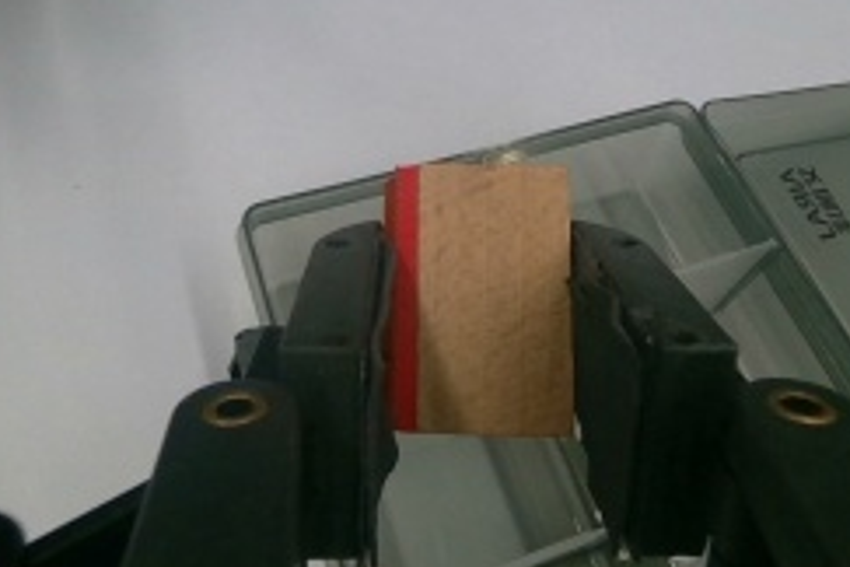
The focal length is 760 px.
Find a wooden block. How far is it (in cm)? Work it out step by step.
Position in the image: (477, 215)
Edge pixels: (476, 165), (482, 431)
Apparent size = sqrt((482 - 476)**2 + (431 - 165)**2) = 266 px
True size ~ 2.9 cm
Depth = focal length * true size / apparent size = 760 * 2.9 / 266 = 8.3 cm
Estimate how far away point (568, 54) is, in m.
0.278
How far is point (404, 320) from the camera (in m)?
0.084
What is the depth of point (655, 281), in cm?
7.9
